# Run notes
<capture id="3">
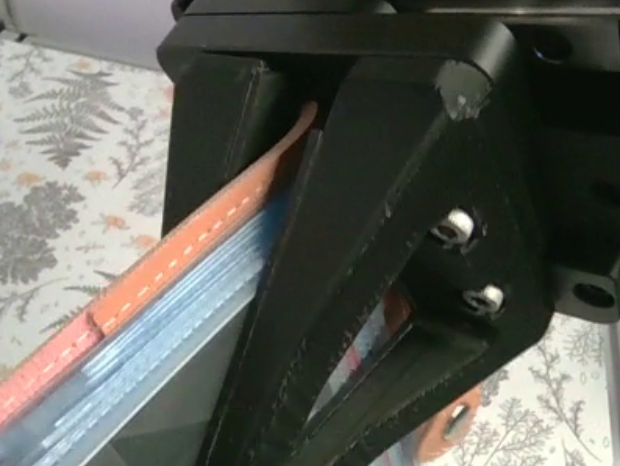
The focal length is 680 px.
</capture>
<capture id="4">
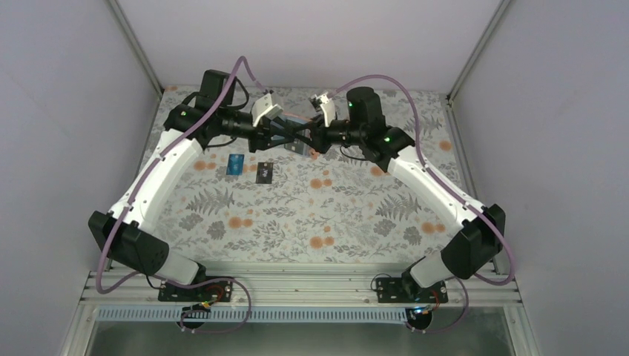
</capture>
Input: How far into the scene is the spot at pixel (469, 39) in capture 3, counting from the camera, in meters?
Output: 0.092m
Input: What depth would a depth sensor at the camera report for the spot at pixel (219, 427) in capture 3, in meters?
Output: 0.097m
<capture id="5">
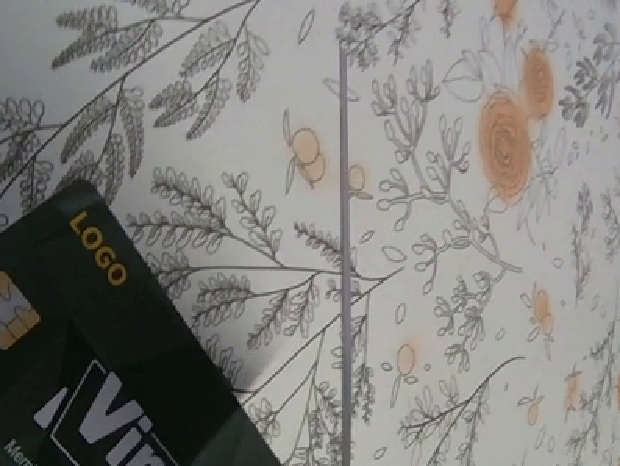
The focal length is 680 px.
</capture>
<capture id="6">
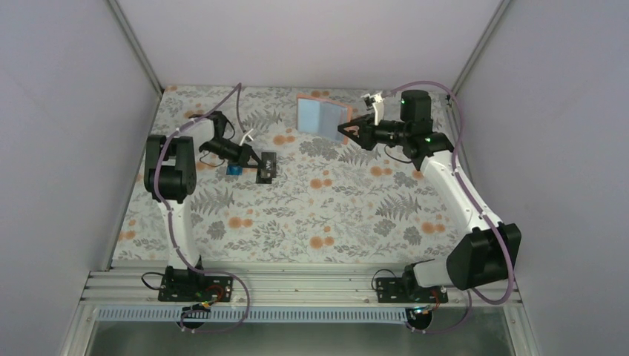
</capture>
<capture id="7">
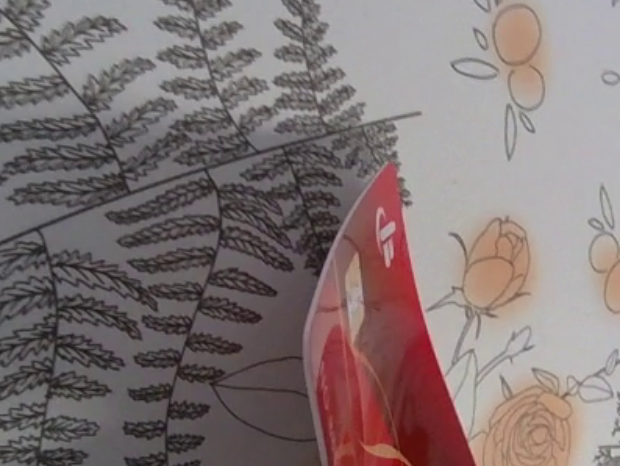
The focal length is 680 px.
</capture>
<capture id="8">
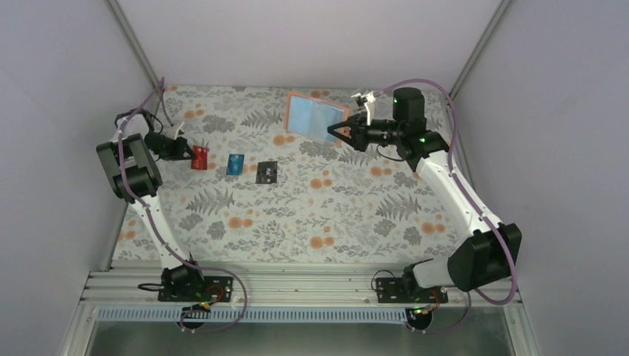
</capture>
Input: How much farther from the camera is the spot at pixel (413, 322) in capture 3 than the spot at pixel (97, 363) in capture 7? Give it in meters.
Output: 0.033m
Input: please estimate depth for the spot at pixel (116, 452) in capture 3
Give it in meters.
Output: 0.087m
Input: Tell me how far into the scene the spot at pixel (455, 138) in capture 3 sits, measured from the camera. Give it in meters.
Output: 0.090m
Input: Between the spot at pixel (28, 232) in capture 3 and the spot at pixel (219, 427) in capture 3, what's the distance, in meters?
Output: 0.529m
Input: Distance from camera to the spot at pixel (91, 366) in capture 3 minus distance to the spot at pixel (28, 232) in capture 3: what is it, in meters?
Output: -0.490m
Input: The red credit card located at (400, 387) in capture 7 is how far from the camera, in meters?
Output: 0.100m
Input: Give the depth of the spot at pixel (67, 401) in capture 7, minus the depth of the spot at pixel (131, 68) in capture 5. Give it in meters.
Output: -0.041m
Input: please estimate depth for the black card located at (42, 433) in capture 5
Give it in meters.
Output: 0.116m
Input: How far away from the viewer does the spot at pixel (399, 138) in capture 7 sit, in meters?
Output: 0.118m
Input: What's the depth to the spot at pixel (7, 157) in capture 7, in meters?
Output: 0.089m
